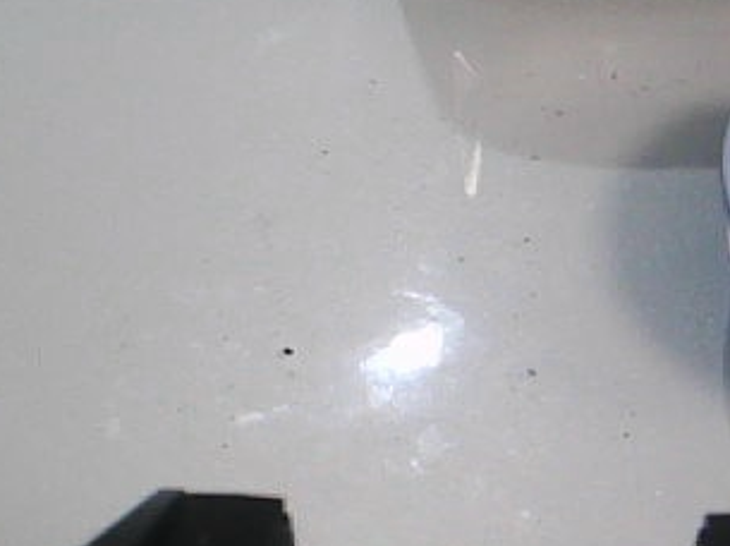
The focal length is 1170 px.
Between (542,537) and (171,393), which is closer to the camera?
(542,537)

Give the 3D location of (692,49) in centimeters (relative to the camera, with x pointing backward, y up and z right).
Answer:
(-43.8, 8.5, 12.4)

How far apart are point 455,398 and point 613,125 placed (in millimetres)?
125

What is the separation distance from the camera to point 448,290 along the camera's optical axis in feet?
1.258

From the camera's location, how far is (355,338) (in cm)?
37.6

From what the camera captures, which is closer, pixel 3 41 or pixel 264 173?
pixel 264 173

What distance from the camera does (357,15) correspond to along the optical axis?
46.0cm

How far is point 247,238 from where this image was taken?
0.402m

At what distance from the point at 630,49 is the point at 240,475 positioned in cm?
21.8

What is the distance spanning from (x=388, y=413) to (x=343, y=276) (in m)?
0.054

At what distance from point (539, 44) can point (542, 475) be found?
0.179m

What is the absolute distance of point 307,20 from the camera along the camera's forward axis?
0.460 m

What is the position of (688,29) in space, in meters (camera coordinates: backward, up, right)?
(-0.443, 0.093, 0.124)

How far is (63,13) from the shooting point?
0.471 metres

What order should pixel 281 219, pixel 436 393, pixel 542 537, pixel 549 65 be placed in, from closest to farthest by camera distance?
pixel 542 537 < pixel 436 393 < pixel 281 219 < pixel 549 65

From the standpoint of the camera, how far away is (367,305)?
382 millimetres

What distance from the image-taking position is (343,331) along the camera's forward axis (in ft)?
1.239

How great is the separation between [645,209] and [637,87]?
0.057 metres

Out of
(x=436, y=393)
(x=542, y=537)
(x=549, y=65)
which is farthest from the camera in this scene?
(x=549, y=65)

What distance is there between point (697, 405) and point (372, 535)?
0.107 meters

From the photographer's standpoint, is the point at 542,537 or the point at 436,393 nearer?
the point at 542,537

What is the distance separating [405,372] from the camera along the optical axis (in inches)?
14.45

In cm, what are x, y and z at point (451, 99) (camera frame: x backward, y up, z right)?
(-43.1, 6.4, 3.2)
